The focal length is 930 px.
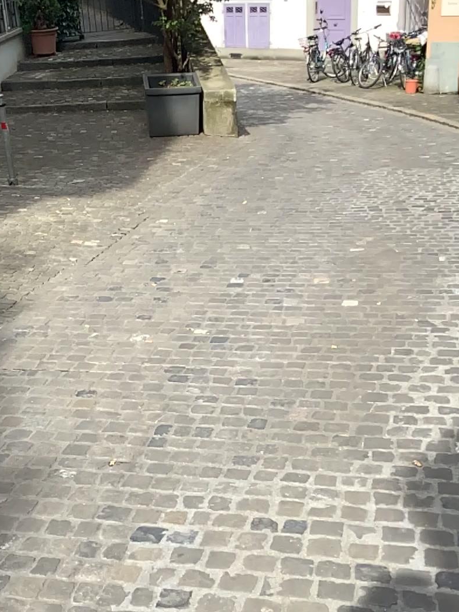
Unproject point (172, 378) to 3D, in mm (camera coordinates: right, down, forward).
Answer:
(-245, 311, 3977)

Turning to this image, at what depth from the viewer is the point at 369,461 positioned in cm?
317

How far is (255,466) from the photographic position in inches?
125

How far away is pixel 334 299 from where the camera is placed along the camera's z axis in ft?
16.1

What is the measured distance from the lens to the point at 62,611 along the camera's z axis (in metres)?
2.42

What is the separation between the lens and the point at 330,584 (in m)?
2.50

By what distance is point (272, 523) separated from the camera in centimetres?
281

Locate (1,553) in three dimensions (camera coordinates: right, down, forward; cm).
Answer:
(-67, 73, 269)

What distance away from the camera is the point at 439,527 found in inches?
108

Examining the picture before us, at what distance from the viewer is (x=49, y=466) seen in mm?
3241

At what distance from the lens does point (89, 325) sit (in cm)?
467
